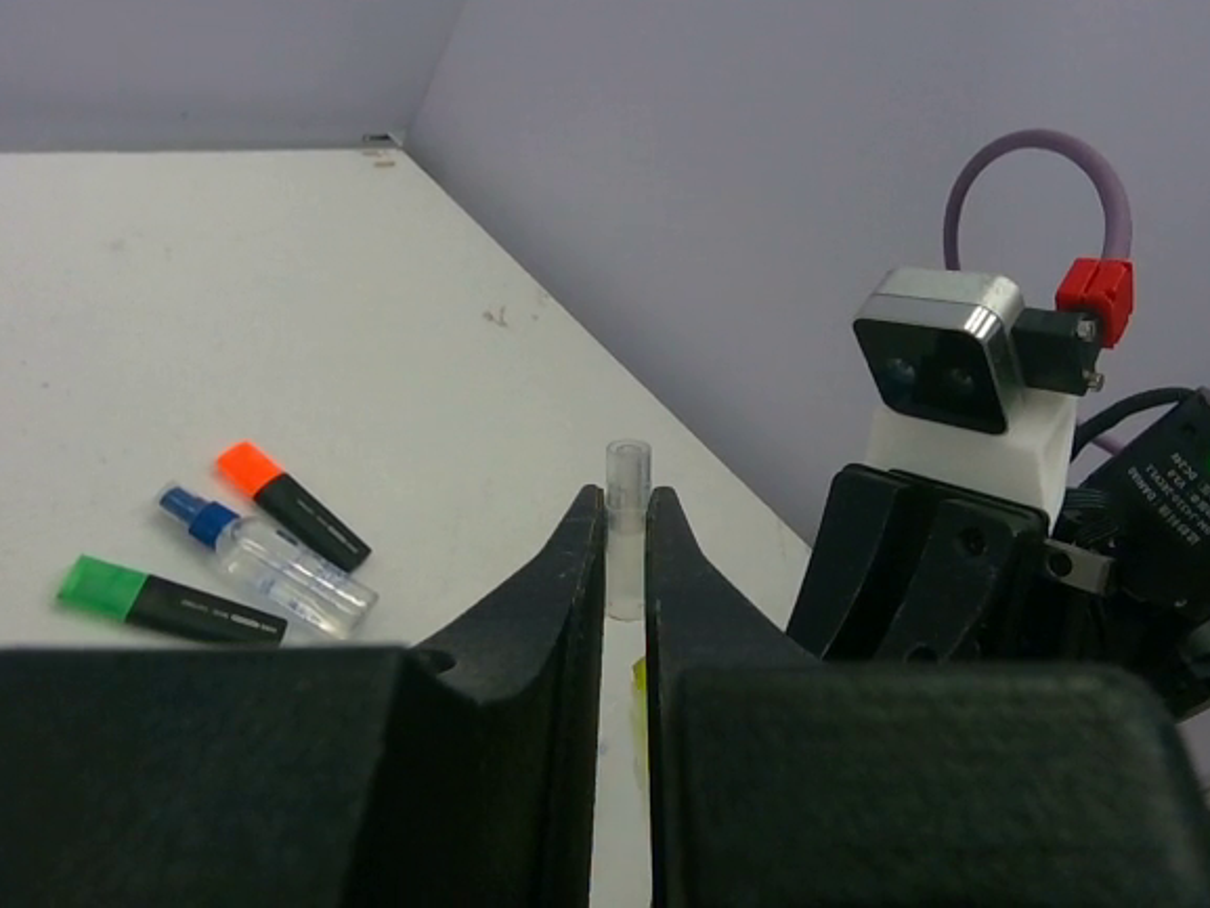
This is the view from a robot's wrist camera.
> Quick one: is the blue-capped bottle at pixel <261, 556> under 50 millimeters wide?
Yep
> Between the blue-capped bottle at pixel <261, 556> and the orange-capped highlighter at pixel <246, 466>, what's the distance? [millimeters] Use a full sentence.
A straight line from the blue-capped bottle at pixel <261, 556> to the orange-capped highlighter at pixel <246, 466> would be 75 millimeters long.
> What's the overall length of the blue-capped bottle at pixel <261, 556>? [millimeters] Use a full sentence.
The overall length of the blue-capped bottle at pixel <261, 556> works out to 128 millimeters.
